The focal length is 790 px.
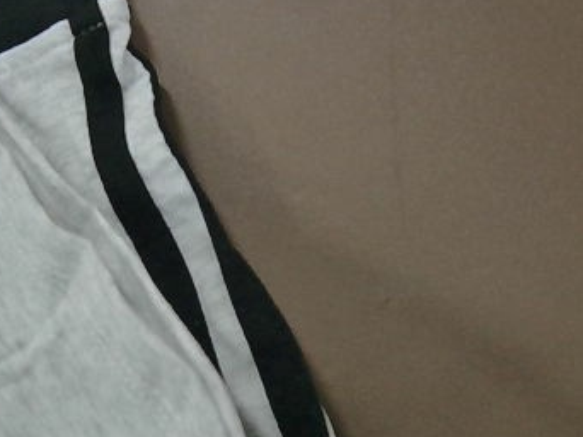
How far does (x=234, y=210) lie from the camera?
0.696 feet

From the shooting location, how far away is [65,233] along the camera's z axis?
0.695 ft

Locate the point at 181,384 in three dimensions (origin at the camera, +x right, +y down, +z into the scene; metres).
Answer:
(-0.028, 0.042, 0.196)

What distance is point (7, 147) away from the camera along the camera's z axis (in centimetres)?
22.0

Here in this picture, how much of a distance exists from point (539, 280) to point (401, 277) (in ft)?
0.104

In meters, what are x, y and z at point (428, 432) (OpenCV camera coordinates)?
(0.032, 0.051, 0.193)

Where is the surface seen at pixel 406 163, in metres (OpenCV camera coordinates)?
(0.029, -0.014, 0.207)

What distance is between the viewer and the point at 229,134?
21.7 centimetres

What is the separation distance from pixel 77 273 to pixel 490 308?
0.106 m

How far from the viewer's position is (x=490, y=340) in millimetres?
195

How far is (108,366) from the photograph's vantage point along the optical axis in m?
0.203

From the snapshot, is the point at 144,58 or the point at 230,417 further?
the point at 144,58

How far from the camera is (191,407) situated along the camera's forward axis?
7.64 inches

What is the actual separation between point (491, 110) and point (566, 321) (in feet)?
0.180

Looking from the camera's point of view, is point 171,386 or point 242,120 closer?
point 171,386

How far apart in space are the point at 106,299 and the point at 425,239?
8.4cm

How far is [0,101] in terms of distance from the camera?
0.746ft

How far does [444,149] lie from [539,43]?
0.035 m

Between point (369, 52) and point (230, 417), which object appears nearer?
point (230, 417)

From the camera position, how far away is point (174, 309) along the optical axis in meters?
0.203
